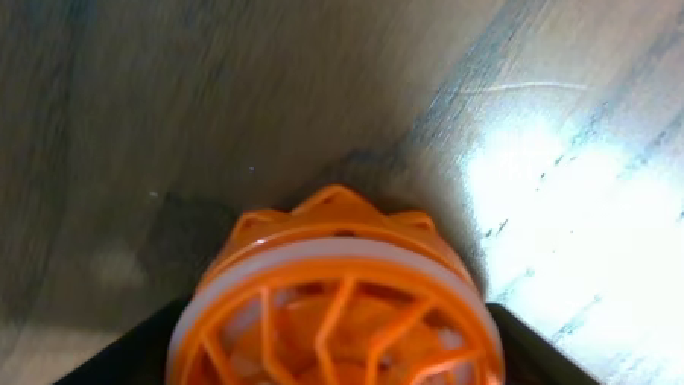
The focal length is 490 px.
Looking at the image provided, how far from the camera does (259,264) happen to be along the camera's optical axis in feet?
0.237

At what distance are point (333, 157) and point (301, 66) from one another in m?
0.016

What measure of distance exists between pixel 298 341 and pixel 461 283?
0.085ft

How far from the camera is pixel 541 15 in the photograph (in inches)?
2.97

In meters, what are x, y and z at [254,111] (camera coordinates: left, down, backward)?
(0.014, -0.013, -0.080)

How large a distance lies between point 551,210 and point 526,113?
2.0cm

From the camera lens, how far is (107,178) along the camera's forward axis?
84 mm

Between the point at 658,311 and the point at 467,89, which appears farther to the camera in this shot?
the point at 658,311

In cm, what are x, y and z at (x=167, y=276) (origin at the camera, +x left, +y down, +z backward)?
(3.3, 1.6, -9.3)

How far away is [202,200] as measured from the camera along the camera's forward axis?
87 millimetres

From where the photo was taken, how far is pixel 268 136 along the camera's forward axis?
0.270 feet

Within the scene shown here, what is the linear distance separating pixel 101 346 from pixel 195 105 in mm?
54

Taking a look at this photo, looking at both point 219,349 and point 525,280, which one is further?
point 525,280

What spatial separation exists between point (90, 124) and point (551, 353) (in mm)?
81

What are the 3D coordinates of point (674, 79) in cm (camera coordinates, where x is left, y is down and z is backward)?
(-5.5, -1.9, -8.1)

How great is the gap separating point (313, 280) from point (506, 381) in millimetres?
39

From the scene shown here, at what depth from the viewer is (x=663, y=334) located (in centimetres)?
10.3

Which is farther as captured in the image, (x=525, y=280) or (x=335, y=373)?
(x=525, y=280)

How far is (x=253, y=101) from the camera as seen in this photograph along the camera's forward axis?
0.080 m

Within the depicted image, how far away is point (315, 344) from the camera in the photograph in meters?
0.072

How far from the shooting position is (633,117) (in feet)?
0.274
